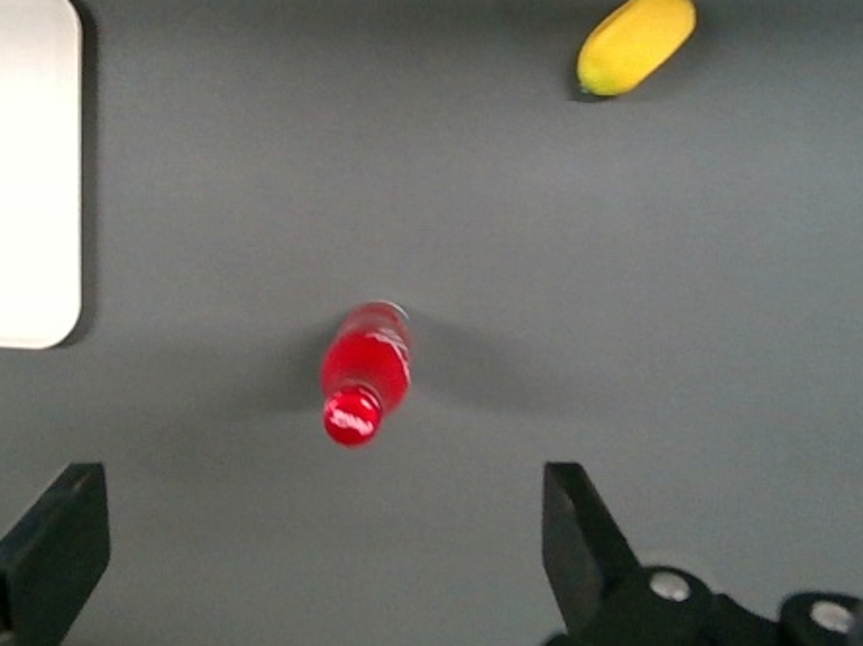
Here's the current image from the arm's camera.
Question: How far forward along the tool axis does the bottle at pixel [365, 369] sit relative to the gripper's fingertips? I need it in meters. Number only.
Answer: 0.236

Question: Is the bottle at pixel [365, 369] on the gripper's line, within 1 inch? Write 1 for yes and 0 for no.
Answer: 0

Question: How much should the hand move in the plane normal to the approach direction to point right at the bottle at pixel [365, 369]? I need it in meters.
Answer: right by 0.009 / down by 0.057

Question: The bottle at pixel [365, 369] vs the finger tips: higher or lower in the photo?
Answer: higher

